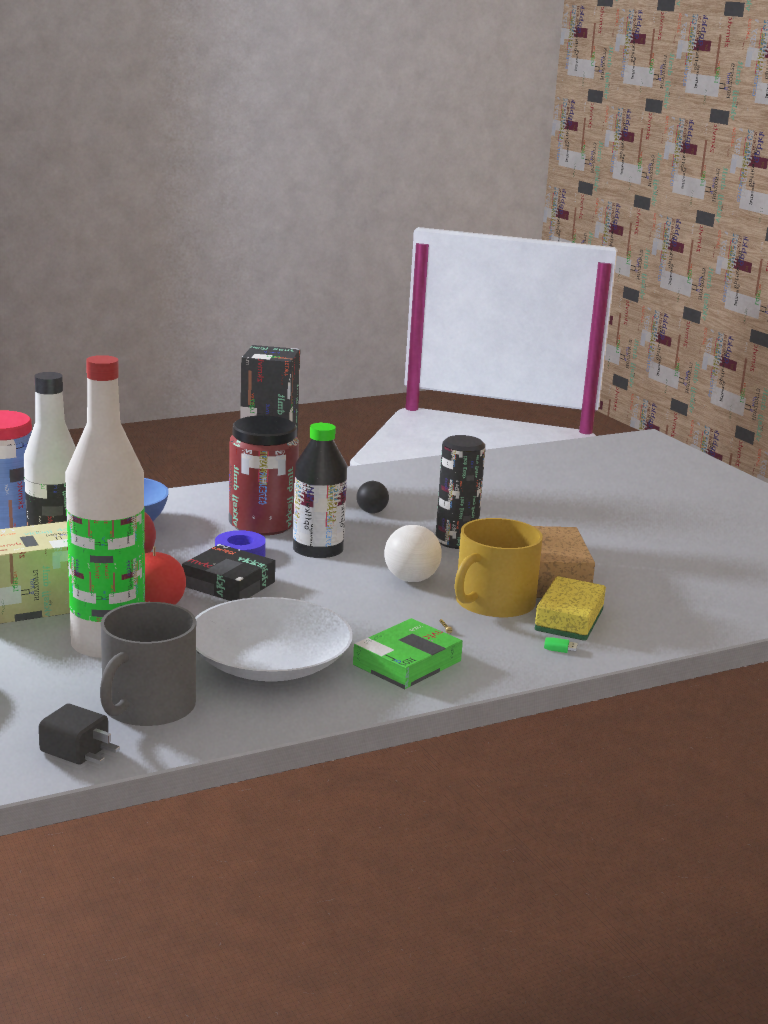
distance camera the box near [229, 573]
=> Somewhere near 1.53 meters.
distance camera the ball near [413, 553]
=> Somewhere near 1.57 meters.
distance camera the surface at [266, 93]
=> Somewhere near 4.11 meters.
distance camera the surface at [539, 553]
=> Somewhere near 1.53 meters.
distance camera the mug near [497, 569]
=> Somewhere near 1.51 meters.
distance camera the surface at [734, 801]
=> Somewhere near 2.45 meters.
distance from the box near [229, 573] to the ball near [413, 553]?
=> About 0.21 meters apart.
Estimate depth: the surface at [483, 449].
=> Around 1.67 meters.
